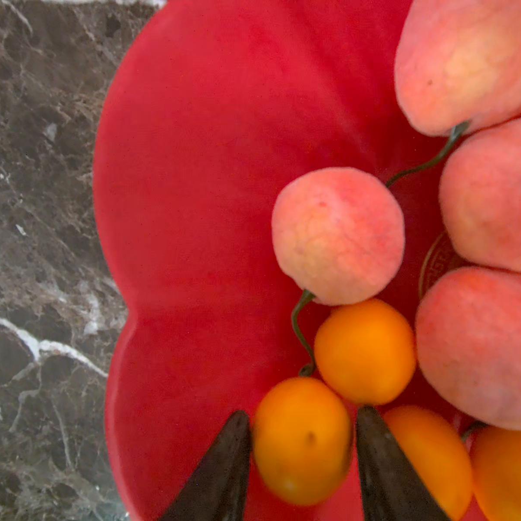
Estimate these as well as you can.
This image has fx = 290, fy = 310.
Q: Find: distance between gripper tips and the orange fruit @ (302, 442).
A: approximately 1.5 centimeters
